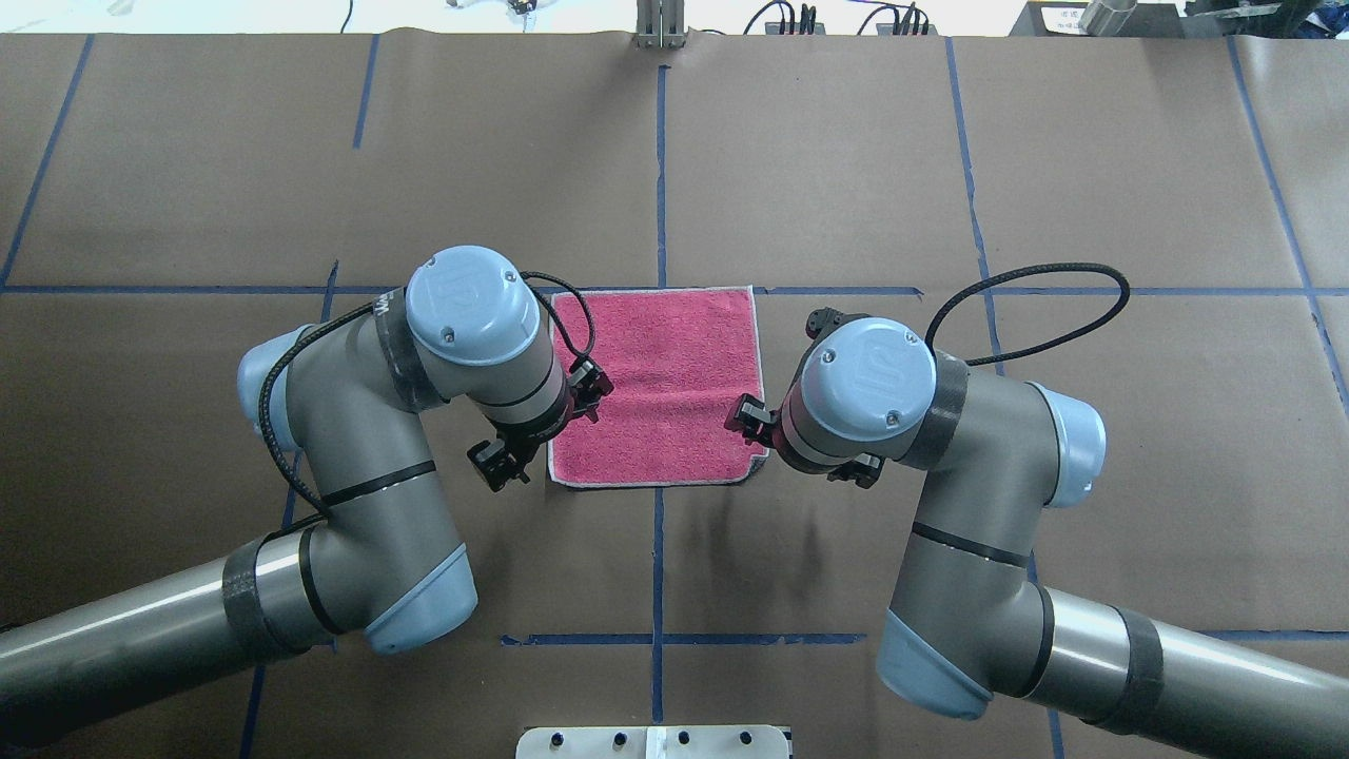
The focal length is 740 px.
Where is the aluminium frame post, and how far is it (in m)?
(659, 23), 0.989 m
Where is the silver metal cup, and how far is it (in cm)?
(1101, 18), 107.5 cm
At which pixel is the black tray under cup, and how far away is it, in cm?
(1038, 19), 110.4 cm
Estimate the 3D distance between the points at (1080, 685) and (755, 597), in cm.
35.7
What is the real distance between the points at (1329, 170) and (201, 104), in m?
1.498
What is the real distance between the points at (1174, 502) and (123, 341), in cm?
121.2
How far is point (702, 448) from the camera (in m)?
0.824
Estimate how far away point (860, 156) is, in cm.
97.4
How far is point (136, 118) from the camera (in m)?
0.981
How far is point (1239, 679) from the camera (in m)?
0.452
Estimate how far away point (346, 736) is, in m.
0.720
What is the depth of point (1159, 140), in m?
0.985
